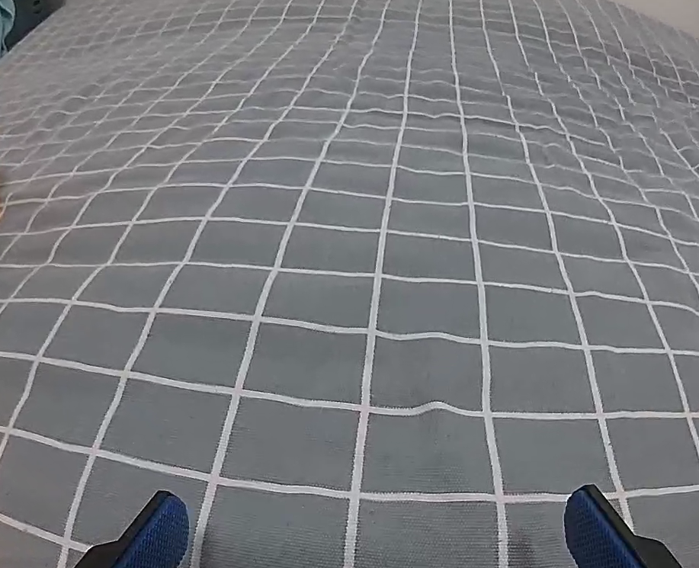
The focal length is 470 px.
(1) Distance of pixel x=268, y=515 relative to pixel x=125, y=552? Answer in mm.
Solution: 70 millimetres
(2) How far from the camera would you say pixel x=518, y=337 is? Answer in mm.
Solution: 199 millimetres
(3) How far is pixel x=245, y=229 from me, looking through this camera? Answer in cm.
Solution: 25.4 centimetres
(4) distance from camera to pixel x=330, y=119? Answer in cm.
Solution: 37.2 centimetres
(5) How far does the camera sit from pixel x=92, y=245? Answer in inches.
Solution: 9.8 inches
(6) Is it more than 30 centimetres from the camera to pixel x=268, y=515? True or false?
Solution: false
